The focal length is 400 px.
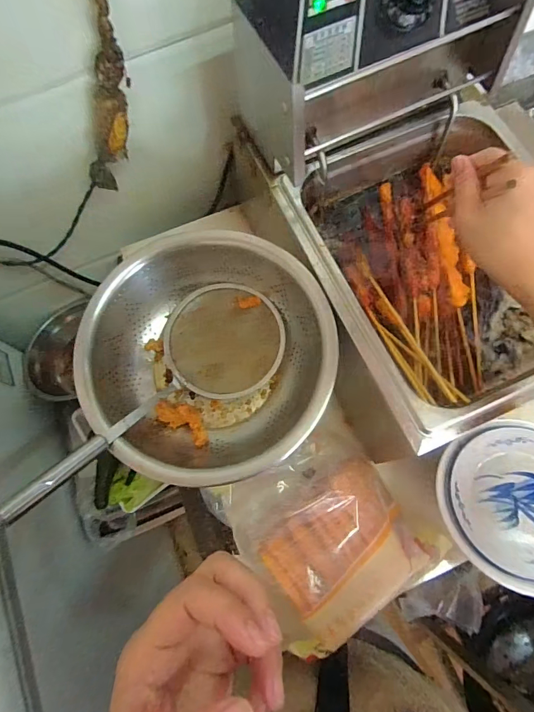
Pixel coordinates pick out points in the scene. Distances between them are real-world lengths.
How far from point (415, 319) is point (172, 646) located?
40.1 cm

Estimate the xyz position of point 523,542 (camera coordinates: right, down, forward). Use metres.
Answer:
(0.258, 0.188, 0.416)

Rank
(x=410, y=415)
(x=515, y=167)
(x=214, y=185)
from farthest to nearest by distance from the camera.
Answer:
(x=214, y=185), (x=410, y=415), (x=515, y=167)

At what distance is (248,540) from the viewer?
42.7 cm

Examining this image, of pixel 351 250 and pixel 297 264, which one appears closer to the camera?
pixel 297 264

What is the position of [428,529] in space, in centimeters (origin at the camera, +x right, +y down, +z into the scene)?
(19.6, 21.2, 50.0)

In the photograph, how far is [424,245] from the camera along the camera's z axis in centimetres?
49.9

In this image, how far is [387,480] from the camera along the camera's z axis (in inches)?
22.28

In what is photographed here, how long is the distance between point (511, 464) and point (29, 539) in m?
0.639

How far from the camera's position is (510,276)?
1.048ft

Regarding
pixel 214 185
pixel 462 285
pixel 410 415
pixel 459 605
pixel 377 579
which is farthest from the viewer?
pixel 459 605

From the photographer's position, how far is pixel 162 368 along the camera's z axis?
19.47 inches

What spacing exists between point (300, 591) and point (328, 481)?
11.2cm

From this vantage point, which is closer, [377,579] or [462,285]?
[377,579]

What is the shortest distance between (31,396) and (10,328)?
132 mm

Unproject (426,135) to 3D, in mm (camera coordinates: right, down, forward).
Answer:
(191, -264, 496)

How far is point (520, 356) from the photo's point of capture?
460 mm

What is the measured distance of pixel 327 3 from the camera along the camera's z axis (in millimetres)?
378

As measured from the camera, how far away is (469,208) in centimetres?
34.3

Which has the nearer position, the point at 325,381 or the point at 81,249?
the point at 325,381

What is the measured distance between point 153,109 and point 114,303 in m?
0.254

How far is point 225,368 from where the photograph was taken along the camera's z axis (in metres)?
0.482

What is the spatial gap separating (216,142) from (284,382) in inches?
14.37
